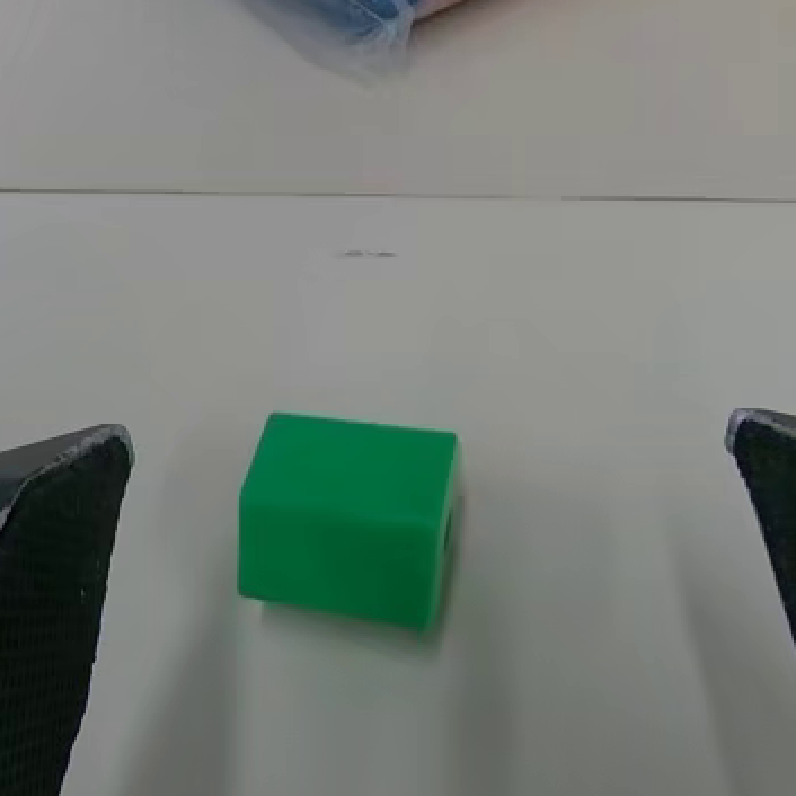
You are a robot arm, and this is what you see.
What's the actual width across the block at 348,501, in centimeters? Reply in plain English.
The block at 348,501 measures 2.7 centimeters across.
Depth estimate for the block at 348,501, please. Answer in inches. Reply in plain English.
Seen from the camera, the block at 348,501 lies at a depth of 4.5 inches.
